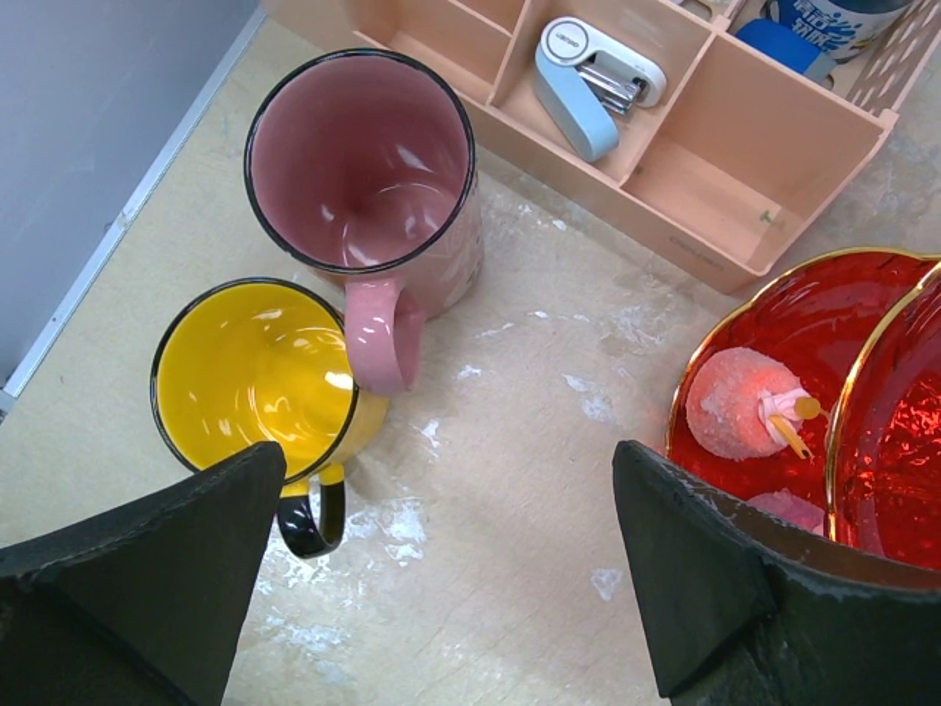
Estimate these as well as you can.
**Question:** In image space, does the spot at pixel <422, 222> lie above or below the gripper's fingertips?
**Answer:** Above

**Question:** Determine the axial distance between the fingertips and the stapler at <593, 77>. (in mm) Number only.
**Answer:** 213

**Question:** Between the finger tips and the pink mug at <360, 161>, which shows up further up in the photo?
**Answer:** The pink mug at <360, 161>

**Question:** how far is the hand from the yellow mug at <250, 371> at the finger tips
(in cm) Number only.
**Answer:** 19

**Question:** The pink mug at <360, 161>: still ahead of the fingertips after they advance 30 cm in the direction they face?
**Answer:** No

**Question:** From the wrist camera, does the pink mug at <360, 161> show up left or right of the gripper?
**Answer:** left

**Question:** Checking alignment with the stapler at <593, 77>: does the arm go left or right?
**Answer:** right

